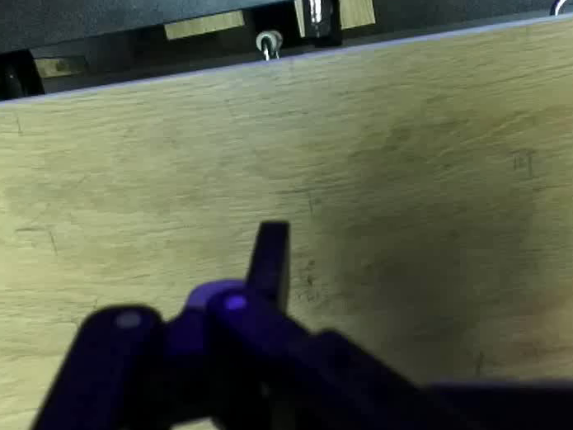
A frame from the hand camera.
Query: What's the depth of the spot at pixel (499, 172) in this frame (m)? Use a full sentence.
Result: The range from the camera to the spot at pixel (499, 172) is 0.334 metres.
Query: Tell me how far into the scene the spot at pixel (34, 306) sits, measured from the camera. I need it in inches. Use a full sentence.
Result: The spot at pixel (34, 306) sits 14.7 inches from the camera.
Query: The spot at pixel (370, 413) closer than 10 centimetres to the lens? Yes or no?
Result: yes
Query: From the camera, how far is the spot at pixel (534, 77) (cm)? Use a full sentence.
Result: From the viewpoint of this photo, the spot at pixel (534, 77) is 31.7 centimetres away.
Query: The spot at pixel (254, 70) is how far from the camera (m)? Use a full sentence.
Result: The spot at pixel (254, 70) is at a depth of 0.325 metres.
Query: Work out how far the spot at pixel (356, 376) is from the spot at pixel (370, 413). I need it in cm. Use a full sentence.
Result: The Euclidean distance from the spot at pixel (356, 376) to the spot at pixel (370, 413) measures 0.8 centimetres.
